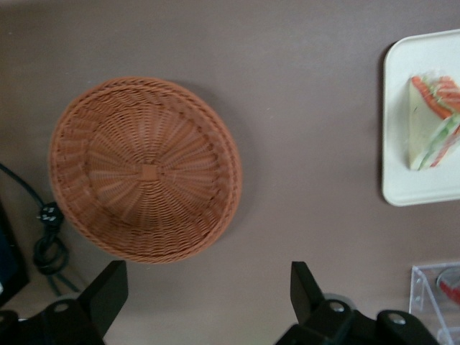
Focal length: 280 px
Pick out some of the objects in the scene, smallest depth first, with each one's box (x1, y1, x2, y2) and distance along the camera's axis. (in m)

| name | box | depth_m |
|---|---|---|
| white rectangular plate | [382, 29, 460, 206] | 0.416 |
| brown wicker basket | [50, 78, 242, 263] | 0.462 |
| black power cable | [0, 163, 79, 296] | 0.522 |
| clear plastic box | [409, 262, 460, 345] | 0.546 |

